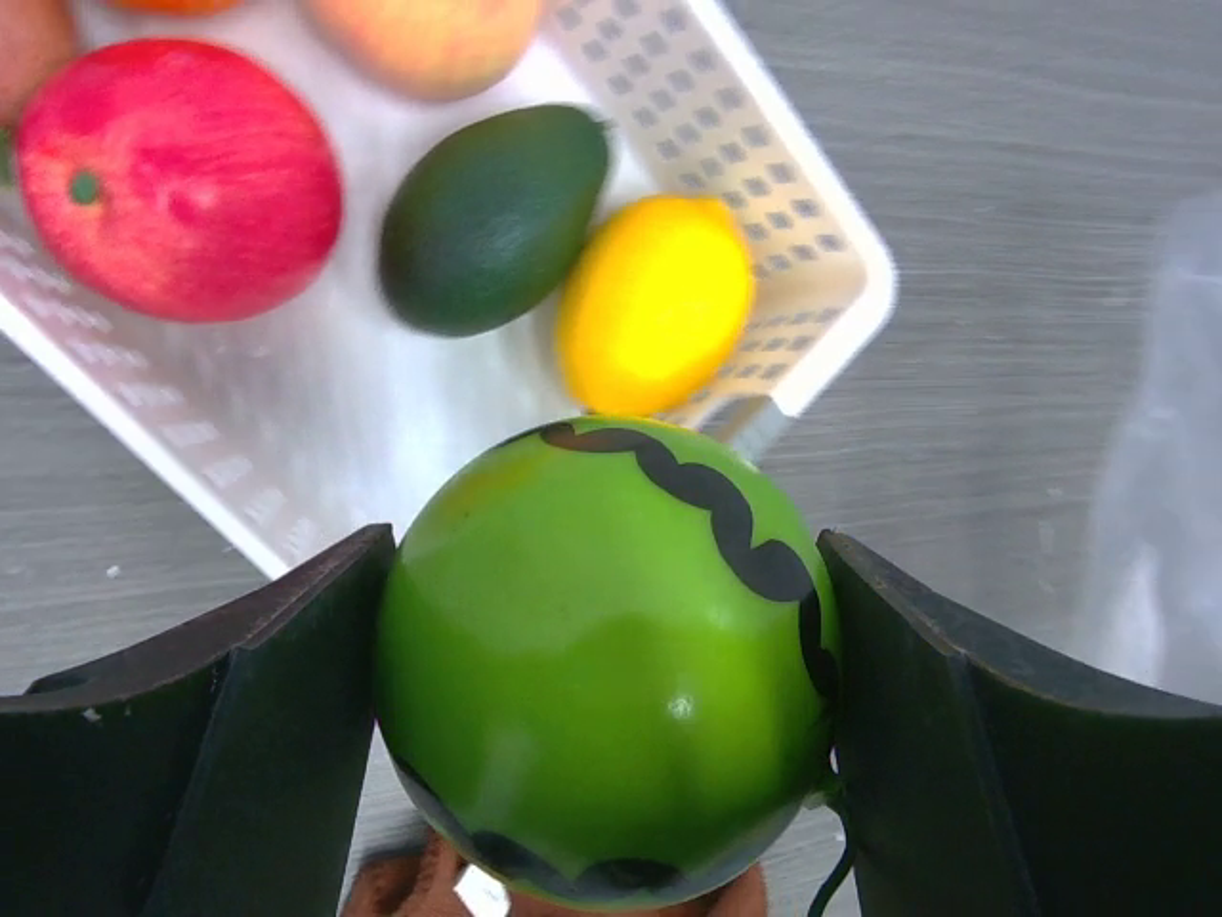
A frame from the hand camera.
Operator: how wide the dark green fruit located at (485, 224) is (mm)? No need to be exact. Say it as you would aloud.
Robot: Fifty-nine millimetres.
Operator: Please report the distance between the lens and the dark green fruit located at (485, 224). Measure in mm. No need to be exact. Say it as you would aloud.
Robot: Two hundred thirty-six millimetres.
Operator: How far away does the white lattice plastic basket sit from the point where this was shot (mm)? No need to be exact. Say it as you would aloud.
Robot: Two hundred seventy-one millimetres.
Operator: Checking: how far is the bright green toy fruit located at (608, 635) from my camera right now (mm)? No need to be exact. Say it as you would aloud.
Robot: Ninety-seven millimetres.
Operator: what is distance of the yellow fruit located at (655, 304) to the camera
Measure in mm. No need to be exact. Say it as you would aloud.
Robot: Two hundred fifty-one millimetres.
